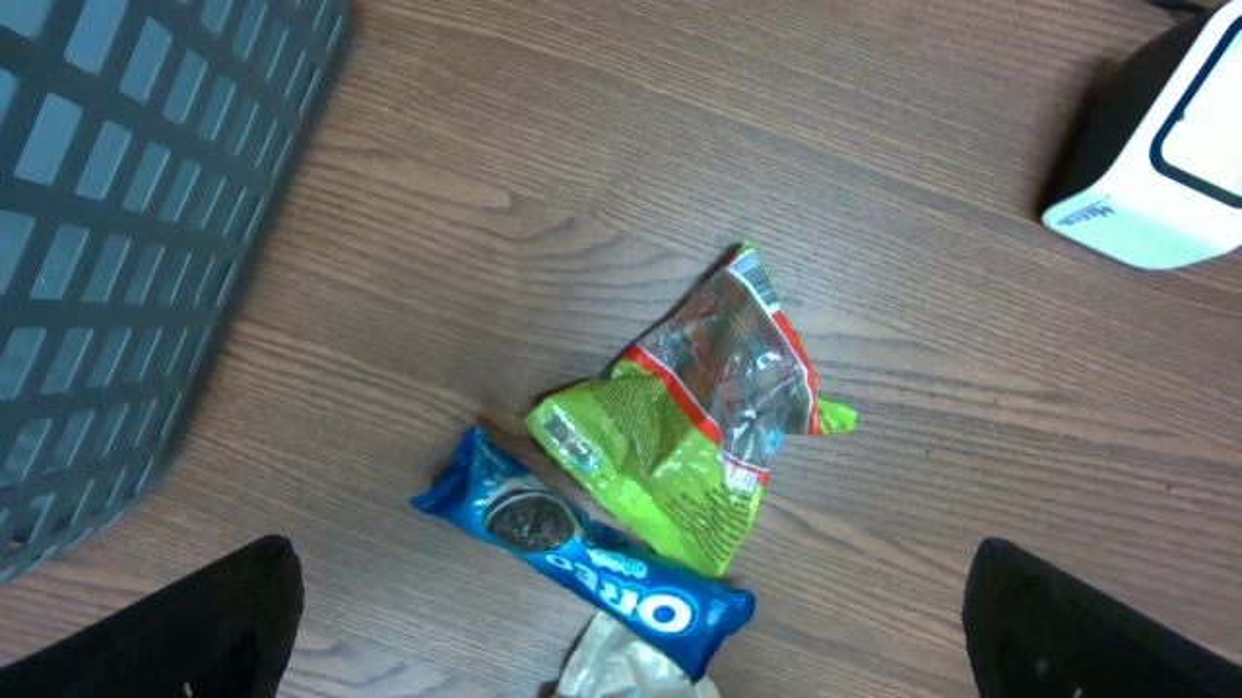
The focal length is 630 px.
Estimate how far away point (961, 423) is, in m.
0.392
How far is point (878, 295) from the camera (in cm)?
38.9
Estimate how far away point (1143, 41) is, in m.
0.398
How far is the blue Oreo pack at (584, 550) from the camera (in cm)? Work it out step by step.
True size ≈ 17.9 cm
Endpoints: (451, 467), (724, 638)
Size in the image = √((724 − 451)² + (638 − 467)²) = 322 px
Distance = focal length × true size / size in the image = 630 × 17.9 / 322 = 35.0 cm
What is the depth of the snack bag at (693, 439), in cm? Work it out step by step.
True size ≈ 14.0 cm
Endpoints: (607, 507), (805, 353)
Size in the image = √((805 − 607)² + (507 − 353)²) = 251 px
Distance = focal length × true size / size in the image = 630 × 14.0 / 251 = 35.1 cm
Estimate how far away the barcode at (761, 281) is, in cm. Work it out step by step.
True size ≈ 3.4 cm
Endpoints: (738, 256), (778, 301)
Size in the image = √((778 − 738)² + (301 − 256)²) = 60 px
Distance = focal length × true size / size in the image = 630 × 3.4 / 60 = 35.7 cm
